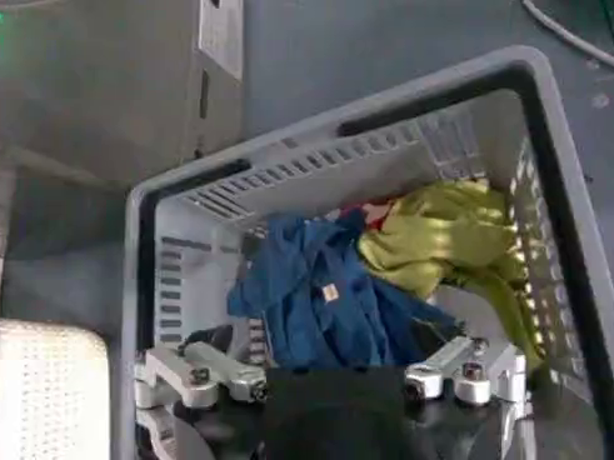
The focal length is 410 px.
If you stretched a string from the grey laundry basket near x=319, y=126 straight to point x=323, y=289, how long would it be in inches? about 6.5 in
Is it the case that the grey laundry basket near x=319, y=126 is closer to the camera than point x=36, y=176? yes
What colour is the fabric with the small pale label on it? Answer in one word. Blue
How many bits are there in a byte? Eight bits
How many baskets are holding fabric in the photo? Just one basket
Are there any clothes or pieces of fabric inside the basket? Yes, there are several pieces of fabric in the basket.
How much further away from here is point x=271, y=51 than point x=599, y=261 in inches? about 18.1 in
